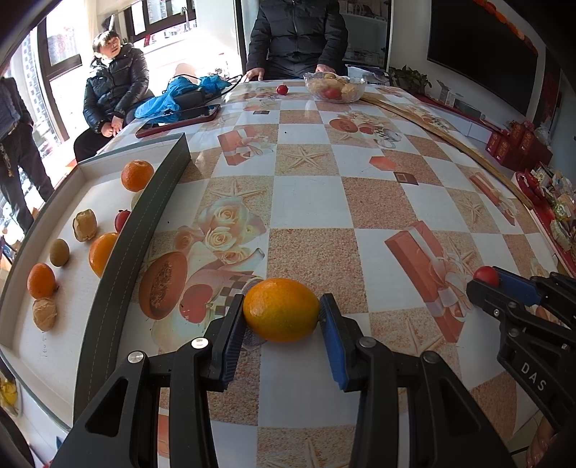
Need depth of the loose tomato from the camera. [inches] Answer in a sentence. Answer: The loose tomato has a depth from the camera of 14.6 inches.
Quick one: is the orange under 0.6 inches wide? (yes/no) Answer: No.
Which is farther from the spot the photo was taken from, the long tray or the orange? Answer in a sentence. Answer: Between the long tray and the orange, the more distant from the lens is the long tray.
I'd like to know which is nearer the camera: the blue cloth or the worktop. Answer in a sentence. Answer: Between the blue cloth and the worktop, the lens is nearest to the worktop.
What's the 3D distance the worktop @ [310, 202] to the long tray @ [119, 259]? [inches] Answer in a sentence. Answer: Going straight from the worktop to the long tray covers 5.9 inches.
